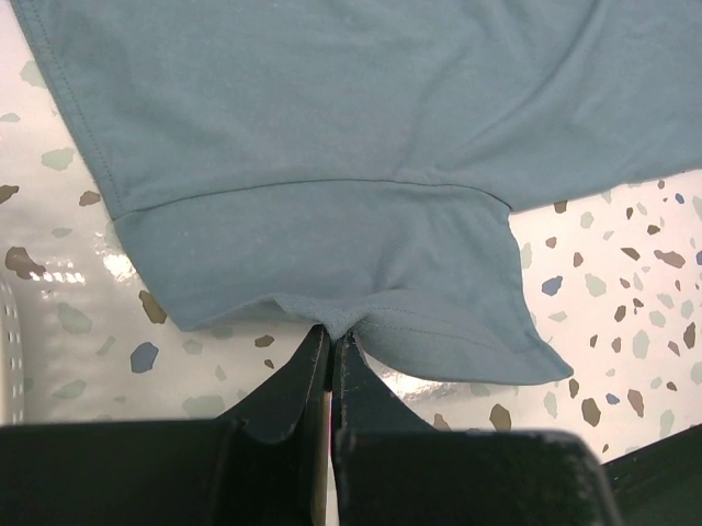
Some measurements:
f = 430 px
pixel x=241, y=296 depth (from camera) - 231 mm.
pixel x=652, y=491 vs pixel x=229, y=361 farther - Pixel x=652, y=491.
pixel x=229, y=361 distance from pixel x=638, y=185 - 323 mm.
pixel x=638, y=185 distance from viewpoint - 327 mm.
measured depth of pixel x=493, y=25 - 308 mm.
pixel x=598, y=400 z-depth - 288 mm.
